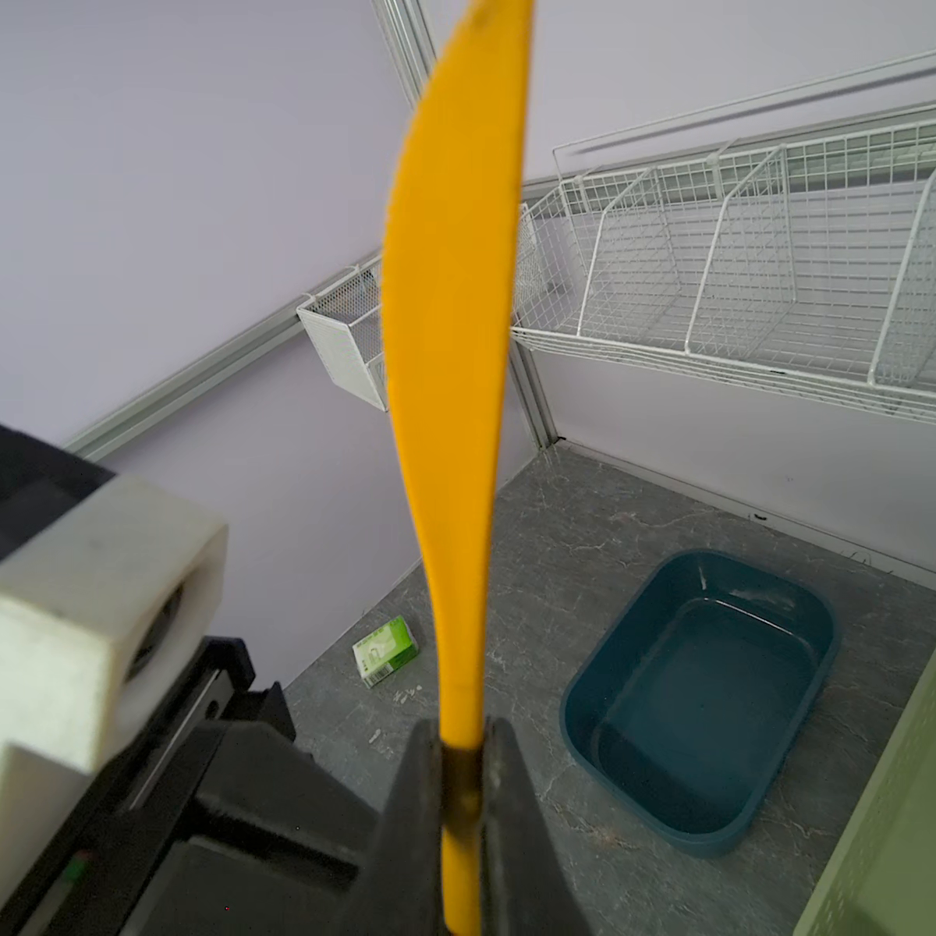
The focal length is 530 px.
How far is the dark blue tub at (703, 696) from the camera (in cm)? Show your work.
Real span ≈ 23.9 cm
Opposite edges: (631, 807), (760, 569)
Apparent span = √((760 - 631)² + (807 - 569)²) = 271 px
Depth = focal length × real span / apparent span = 530 × 23.9 / 271 = 46.7 cm
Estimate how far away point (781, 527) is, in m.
0.625
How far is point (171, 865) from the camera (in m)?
0.107
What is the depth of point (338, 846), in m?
0.116
